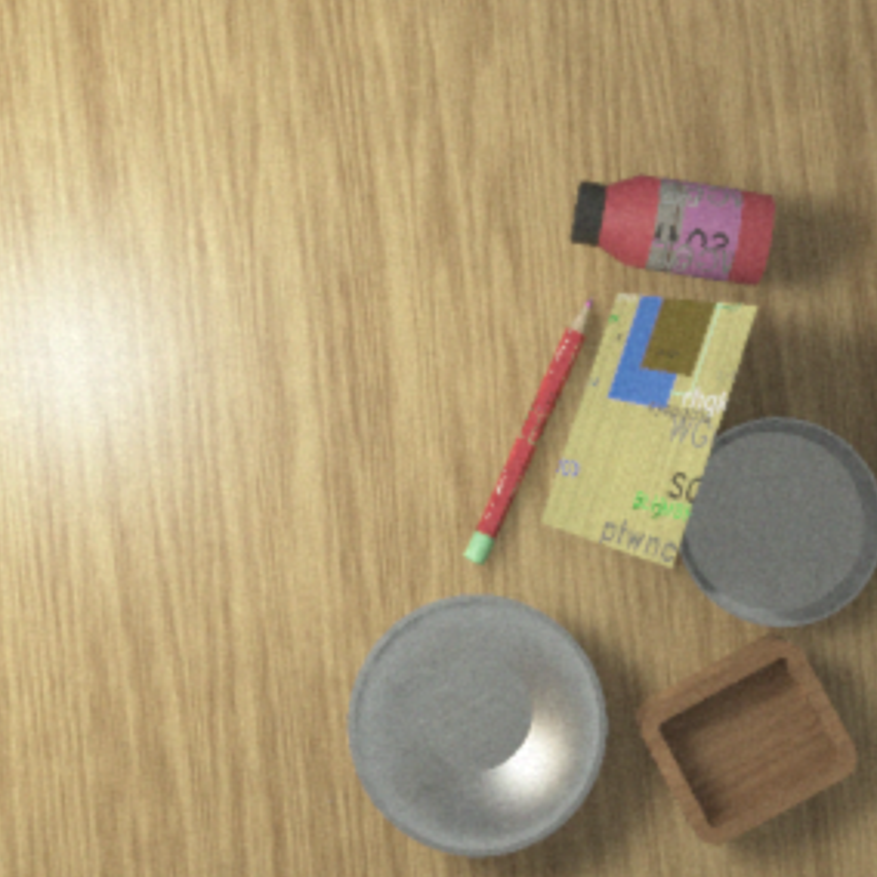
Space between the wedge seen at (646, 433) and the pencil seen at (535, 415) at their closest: 9 mm
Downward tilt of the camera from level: 87°
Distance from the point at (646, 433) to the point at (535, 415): 63 mm
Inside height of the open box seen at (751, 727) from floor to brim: 18 mm
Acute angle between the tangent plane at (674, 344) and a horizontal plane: 58°
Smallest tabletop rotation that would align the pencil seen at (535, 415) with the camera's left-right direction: 66°
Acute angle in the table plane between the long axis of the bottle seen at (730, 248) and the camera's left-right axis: 9°
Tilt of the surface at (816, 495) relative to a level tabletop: 0°
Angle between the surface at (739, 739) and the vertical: 90°
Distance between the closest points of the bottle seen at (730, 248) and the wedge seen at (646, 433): 12 mm
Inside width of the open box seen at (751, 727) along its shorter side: 54 mm
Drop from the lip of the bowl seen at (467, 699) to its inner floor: 31 mm
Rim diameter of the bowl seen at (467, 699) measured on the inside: 112 mm
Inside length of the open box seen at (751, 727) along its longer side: 68 mm
